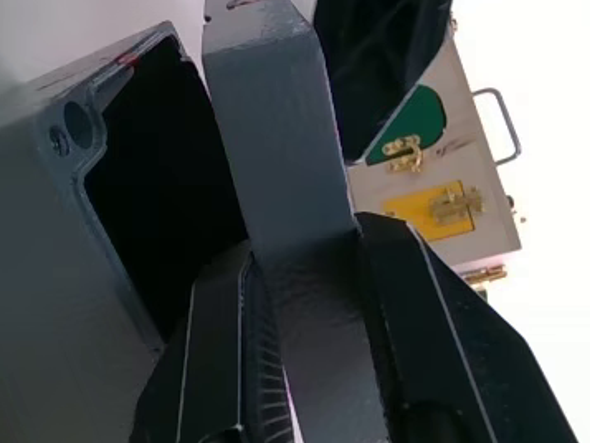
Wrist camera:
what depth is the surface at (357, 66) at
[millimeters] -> about 132 millimeters
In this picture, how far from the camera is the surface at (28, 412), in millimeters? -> about 108 millimeters
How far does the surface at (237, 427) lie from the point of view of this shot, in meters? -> about 0.063 meters
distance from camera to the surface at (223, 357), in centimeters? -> about 7.1 centimeters
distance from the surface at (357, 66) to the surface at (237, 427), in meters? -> about 0.087 meters
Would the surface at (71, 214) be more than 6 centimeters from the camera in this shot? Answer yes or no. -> yes
